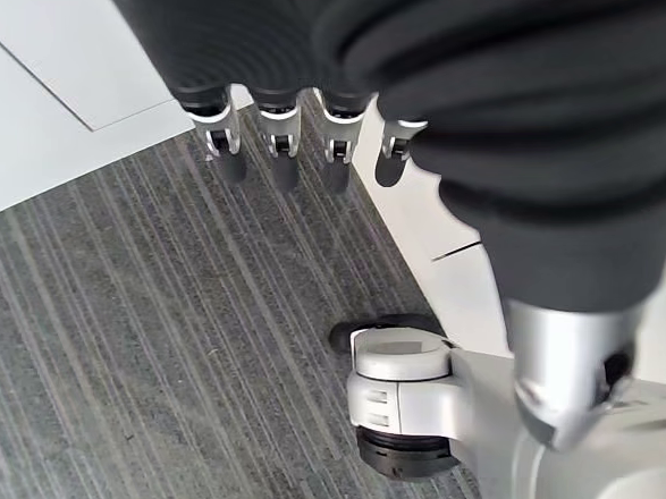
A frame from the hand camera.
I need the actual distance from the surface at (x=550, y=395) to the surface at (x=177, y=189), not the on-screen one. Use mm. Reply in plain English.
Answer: The straight-line distance between the surface at (x=550, y=395) and the surface at (x=177, y=189) is 662mm.
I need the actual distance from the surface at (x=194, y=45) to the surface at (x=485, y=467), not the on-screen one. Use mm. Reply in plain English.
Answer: The straight-line distance between the surface at (x=194, y=45) and the surface at (x=485, y=467) is 235mm.
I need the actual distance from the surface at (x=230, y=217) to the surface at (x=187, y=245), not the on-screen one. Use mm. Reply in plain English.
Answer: The straight-line distance between the surface at (x=230, y=217) and the surface at (x=187, y=245) is 90mm.
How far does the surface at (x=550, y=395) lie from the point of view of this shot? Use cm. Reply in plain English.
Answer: The range from the camera to the surface at (x=550, y=395) is 9.4cm.
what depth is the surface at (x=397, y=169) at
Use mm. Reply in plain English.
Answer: The range from the camera to the surface at (x=397, y=169) is 167mm.
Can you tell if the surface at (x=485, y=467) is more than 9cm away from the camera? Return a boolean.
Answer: true
